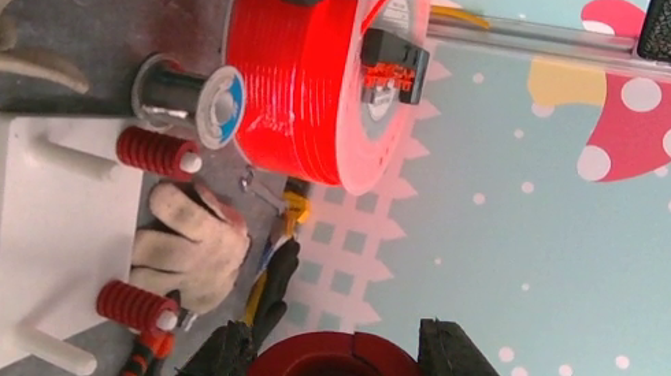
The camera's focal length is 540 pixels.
how far r the fingers from the small red spring seen at (165, 155)
Around 11.9 inches, I'd say.
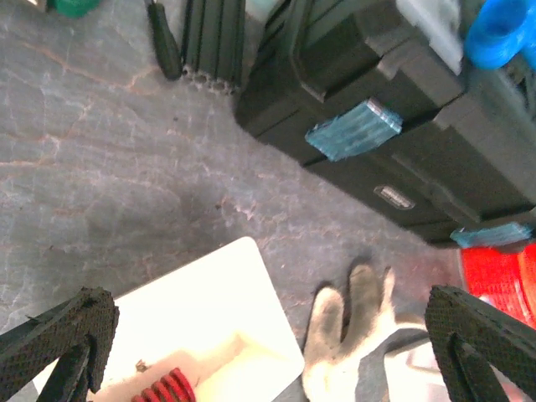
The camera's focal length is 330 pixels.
how far r the fingers from the red spring seen at (173, 389)
Around 7.1 inches, I'd say.
